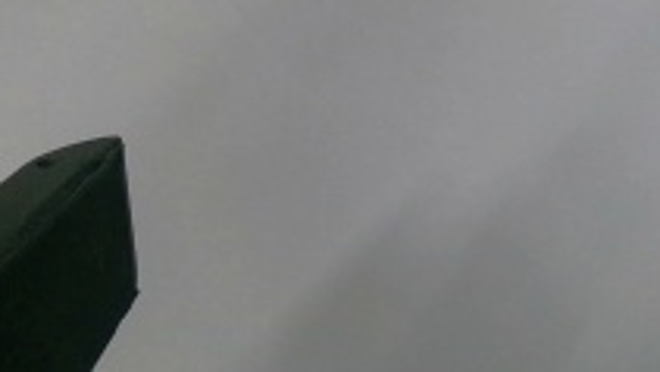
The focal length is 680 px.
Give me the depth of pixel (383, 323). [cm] 13.9 centimeters
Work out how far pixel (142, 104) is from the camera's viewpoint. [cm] 17.3 centimeters
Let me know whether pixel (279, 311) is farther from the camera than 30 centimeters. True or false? False
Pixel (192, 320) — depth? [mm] 150 millimeters
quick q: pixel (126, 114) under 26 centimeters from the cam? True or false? True
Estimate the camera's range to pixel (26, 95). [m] 0.184 meters
